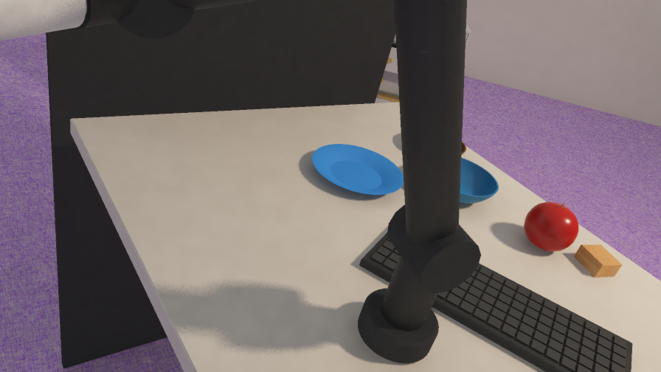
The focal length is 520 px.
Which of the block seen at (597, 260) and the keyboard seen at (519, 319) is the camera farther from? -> block
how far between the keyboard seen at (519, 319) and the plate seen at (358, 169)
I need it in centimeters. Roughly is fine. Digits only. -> 39
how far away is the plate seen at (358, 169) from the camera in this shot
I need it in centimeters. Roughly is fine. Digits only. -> 94
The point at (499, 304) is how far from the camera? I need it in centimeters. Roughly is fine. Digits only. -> 69
